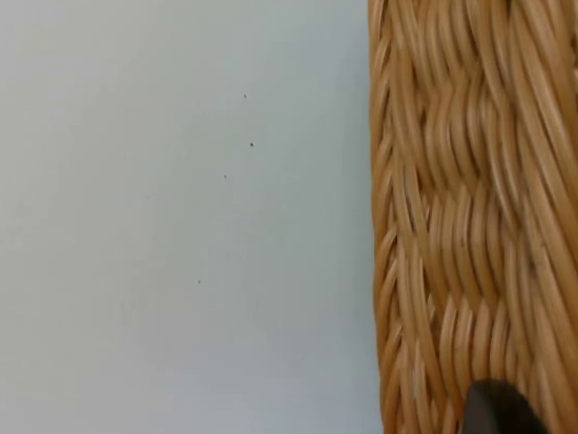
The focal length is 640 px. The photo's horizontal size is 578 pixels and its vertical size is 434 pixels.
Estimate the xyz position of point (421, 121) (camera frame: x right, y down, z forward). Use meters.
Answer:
(0.032, -0.023, 0.156)

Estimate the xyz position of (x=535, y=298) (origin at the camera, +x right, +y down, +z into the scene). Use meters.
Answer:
(0.042, 0.014, 0.110)

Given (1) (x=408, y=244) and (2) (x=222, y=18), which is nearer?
(1) (x=408, y=244)

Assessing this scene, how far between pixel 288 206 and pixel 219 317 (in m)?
0.066

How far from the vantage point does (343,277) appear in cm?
33.9

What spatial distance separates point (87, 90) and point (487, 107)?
0.198 meters

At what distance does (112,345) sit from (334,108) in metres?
0.165

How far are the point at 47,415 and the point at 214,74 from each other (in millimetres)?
168

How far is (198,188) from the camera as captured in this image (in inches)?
11.91

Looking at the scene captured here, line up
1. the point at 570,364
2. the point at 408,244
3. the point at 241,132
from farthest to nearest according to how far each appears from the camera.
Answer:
the point at 241,132 > the point at 408,244 > the point at 570,364

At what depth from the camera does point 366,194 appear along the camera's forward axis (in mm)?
351

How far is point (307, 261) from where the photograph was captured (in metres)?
0.329

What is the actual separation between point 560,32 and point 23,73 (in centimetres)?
22.1

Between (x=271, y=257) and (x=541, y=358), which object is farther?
(x=271, y=257)

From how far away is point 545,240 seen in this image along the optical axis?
11.1cm

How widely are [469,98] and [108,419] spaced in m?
0.209

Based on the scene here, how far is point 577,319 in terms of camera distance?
0.105 m

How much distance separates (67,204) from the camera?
0.273 m

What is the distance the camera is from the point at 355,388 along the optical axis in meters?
0.338

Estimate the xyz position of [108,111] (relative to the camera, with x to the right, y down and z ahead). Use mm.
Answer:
(-78, -46, 285)

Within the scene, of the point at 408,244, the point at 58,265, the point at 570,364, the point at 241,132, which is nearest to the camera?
the point at 570,364

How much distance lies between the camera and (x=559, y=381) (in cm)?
10.3

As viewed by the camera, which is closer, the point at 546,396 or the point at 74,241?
the point at 546,396
